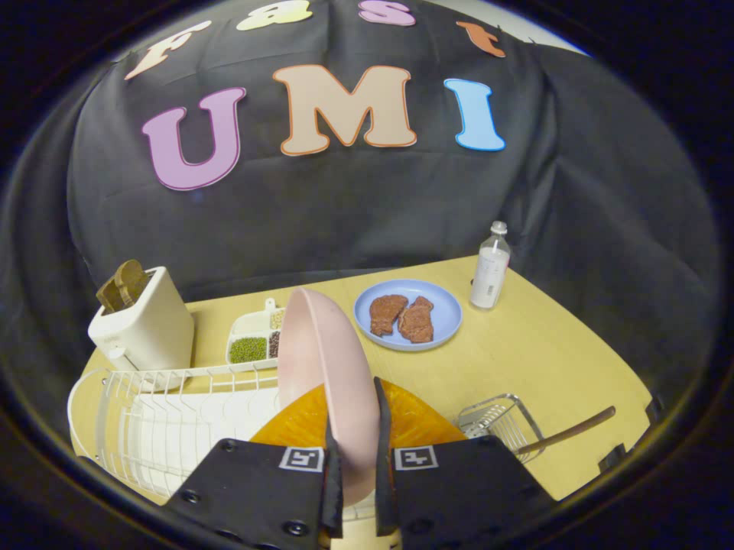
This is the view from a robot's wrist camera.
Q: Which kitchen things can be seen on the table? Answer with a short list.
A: Toaster, dish rack, divided tray, plate, bottle, wire basket
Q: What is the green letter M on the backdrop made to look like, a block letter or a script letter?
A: The letter M is not green; it is tan with an orange edge, and it is a block-style letter.
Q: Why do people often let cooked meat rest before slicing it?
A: Resting helps the meat keep more of its juices when it is cut.
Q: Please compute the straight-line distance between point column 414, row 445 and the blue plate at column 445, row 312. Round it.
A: My estimate is 40cm.
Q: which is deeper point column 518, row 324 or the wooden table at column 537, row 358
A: That's point column 518, row 324.
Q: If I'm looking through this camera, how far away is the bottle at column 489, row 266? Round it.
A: Roughly 41cm from the viewpoint.
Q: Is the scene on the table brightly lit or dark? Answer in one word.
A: Bright
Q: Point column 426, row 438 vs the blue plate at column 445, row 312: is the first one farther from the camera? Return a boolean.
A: false
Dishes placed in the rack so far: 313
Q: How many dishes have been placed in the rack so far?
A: 313 dishes
